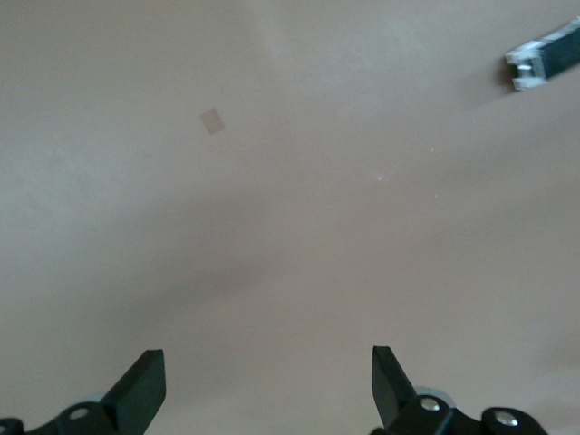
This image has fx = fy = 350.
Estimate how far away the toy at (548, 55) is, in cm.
47.0
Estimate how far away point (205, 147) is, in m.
0.482
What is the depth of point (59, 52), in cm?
44.5
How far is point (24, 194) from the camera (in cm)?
49.0
